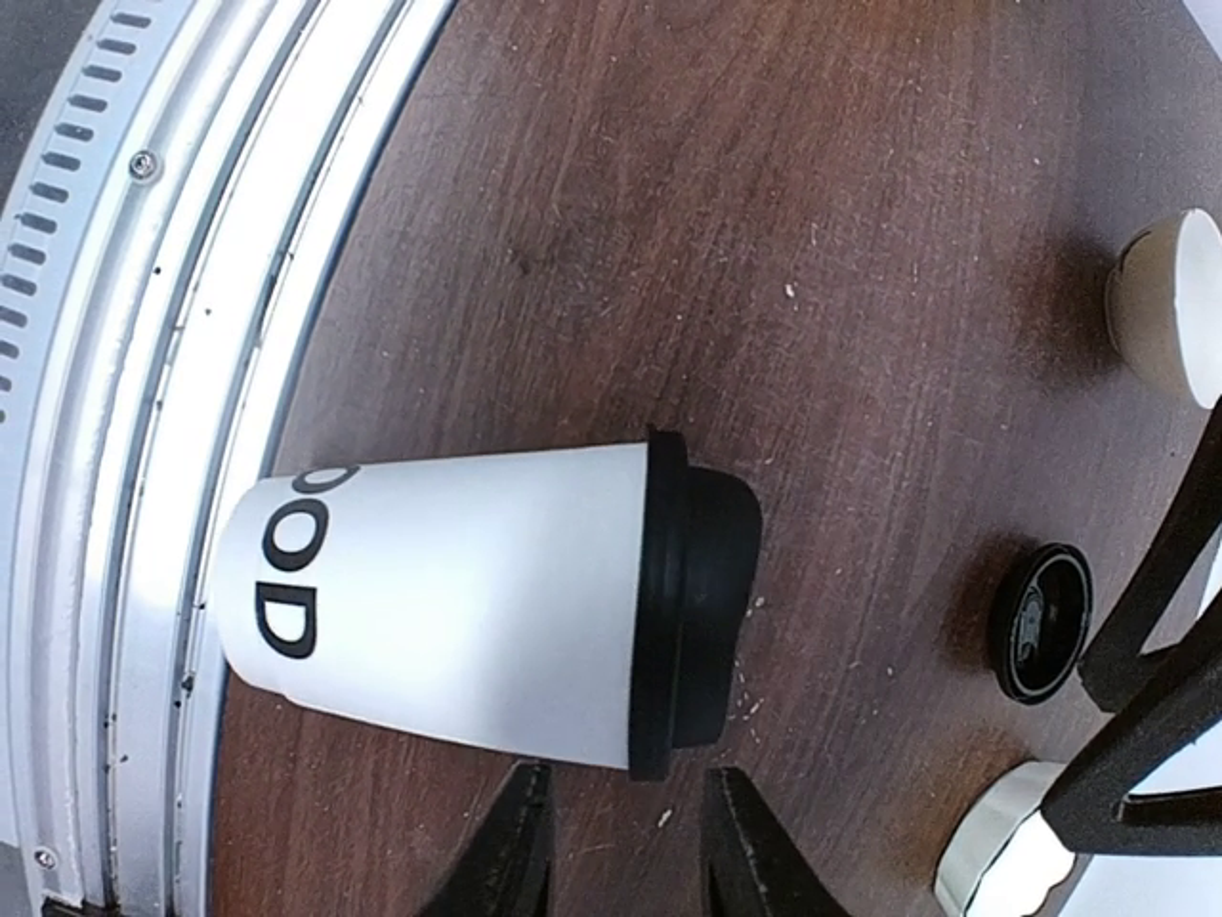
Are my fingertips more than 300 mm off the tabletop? Nope
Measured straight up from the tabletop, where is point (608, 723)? Around 104 mm
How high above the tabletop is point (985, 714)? Around 0 mm
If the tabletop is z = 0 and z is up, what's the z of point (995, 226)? Around 0 mm
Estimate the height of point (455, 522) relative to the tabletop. Around 78 mm
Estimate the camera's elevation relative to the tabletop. Around 209 mm
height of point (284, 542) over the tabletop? Around 59 mm
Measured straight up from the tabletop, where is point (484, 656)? Around 91 mm
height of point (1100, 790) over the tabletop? Around 169 mm
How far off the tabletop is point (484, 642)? Around 91 mm
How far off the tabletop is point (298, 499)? Around 52 mm
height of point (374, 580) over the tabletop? Around 75 mm
